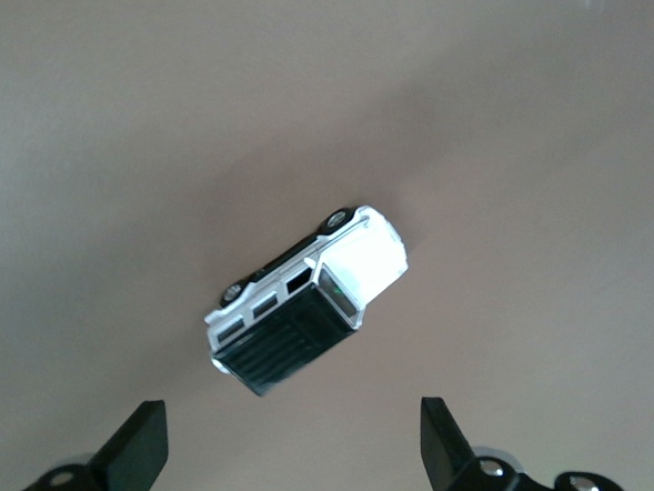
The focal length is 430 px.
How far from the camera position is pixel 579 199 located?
0.295 meters

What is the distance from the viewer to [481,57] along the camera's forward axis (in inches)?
9.56

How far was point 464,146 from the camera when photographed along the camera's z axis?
0.263 metres

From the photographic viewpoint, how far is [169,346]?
28.4 centimetres

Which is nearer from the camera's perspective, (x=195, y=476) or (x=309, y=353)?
(x=309, y=353)

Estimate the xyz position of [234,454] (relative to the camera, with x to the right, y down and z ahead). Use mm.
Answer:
(-72, 164, 335)

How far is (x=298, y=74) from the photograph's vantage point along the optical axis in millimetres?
229

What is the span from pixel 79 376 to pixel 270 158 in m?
0.192

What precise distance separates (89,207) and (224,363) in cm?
11.6

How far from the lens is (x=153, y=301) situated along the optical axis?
0.269 meters

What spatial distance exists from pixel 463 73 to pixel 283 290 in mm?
160

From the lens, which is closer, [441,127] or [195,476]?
[441,127]

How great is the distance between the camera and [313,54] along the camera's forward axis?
0.226 m

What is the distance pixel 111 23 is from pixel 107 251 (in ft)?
0.400

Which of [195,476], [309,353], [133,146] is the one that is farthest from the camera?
[195,476]

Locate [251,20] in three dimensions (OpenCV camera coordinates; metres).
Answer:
(-0.038, -0.113, 0.214)

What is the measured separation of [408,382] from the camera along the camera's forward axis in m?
0.337
